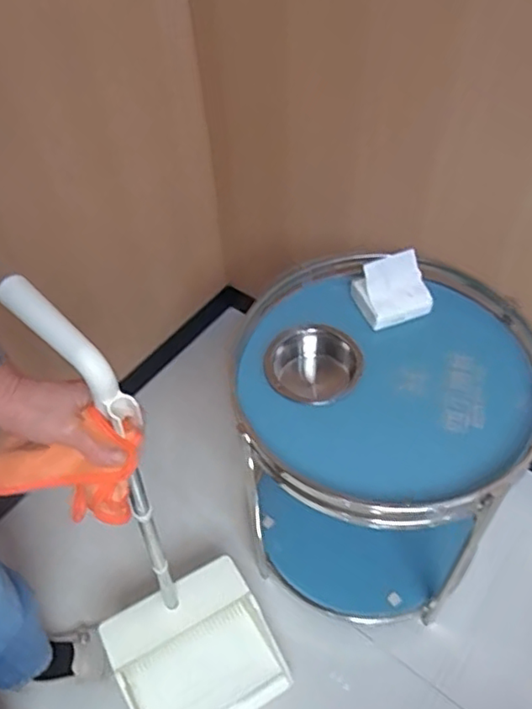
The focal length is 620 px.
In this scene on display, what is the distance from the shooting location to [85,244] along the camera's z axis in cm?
121.1

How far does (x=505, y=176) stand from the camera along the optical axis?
95.3 centimetres

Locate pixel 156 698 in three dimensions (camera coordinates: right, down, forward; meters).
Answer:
(-0.184, 0.579, 1.027)

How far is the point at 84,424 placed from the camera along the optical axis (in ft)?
1.723

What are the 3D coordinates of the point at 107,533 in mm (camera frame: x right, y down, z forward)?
(-326, 369, 1262)

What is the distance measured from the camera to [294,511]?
1.252 metres

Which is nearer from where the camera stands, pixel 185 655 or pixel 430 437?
pixel 430 437

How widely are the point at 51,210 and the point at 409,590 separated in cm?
95.7

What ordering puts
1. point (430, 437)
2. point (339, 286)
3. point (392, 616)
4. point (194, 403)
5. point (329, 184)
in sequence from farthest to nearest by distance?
point (194, 403), point (329, 184), point (392, 616), point (339, 286), point (430, 437)

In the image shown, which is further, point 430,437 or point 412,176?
point 412,176

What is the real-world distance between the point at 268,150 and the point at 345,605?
36.27 inches

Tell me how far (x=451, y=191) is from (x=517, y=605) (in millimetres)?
822

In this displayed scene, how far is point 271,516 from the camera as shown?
1248 millimetres

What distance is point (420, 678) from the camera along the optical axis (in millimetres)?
1125

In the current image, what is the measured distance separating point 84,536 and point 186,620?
32.7 cm

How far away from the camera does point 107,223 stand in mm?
1223

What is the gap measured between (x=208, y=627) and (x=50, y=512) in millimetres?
417

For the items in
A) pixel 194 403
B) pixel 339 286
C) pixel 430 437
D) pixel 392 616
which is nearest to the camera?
pixel 430 437

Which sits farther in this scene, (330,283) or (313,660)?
(313,660)

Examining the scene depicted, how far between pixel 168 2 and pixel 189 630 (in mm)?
1069

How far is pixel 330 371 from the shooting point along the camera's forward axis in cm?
98.3

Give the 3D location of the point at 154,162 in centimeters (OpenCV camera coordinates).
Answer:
(-22.0, -37.9, 122.4)

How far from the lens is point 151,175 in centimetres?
123.5
